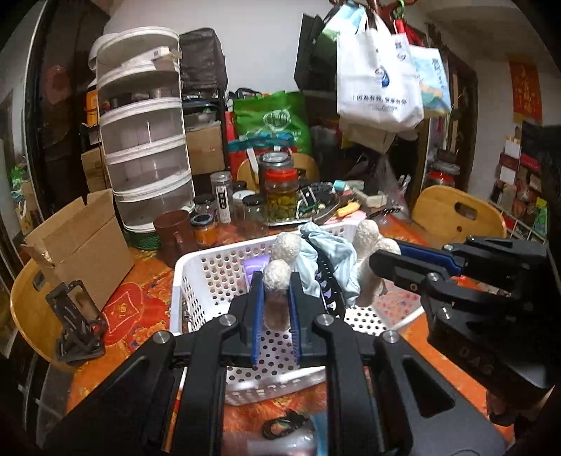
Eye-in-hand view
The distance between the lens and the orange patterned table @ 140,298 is 0.368 m.
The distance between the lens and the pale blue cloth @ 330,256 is 0.152 m.
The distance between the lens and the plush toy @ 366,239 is 0.158 m.
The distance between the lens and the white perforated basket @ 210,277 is 0.320 m.
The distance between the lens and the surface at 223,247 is 0.314 m.
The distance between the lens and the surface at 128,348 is 0.261 m.
